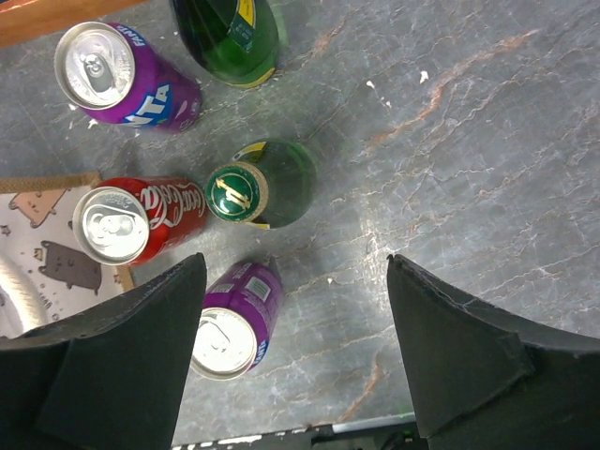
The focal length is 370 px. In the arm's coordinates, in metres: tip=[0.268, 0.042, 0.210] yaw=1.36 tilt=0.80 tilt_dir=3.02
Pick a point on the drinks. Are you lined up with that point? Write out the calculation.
Drinks: pixel (247, 305)
Going straight down, the gripper lands at: (316, 224)
Error right in the picture ≈ -0.044 m
Error up in the picture ≈ -0.048 m
Picture right, in the arm's axes = (cos(yaw), sin(yaw)) = (cos(1.36), sin(1.36)) = (0.209, 0.978)
Picture up, in the arm's axes = (-sin(yaw), cos(yaw)) = (-0.978, 0.209)
Move = error right * picture right + error up * picture up = -0.044 * (0.209, 0.978) + (-0.048) * (-0.978, 0.209) = (0.038, -0.053) m
Goal = tip + move = (0.268, 0.042) + (0.038, -0.053) = (0.306, -0.011) m
Distance to move = sqrt(0.038^2 + (-0.053)^2) = 0.065 m
Lined up (within 0.02 m)? 0.065 >= 0.02, so no
